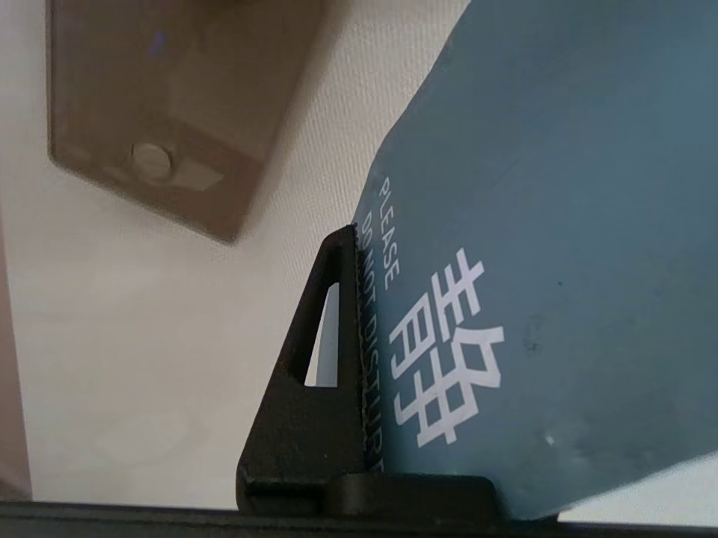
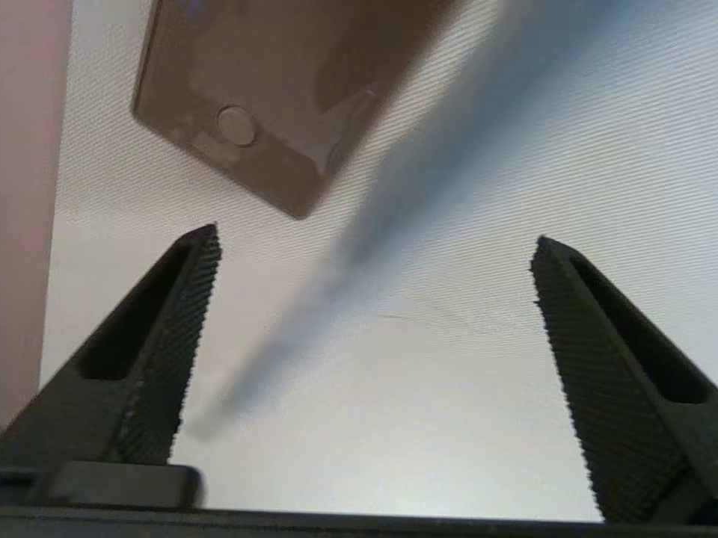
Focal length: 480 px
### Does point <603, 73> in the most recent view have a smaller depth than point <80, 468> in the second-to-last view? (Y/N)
Y

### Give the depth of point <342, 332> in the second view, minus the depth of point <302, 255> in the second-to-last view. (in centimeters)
4.1 cm

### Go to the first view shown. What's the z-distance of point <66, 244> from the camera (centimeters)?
Approximately 24.0 cm

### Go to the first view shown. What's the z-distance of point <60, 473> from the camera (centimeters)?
Approximately 44.0 cm

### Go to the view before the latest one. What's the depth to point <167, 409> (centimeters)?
Approximately 32.1 cm

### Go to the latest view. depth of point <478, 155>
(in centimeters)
Approximately 16.7 cm

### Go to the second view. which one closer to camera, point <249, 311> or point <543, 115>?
Point <543, 115>

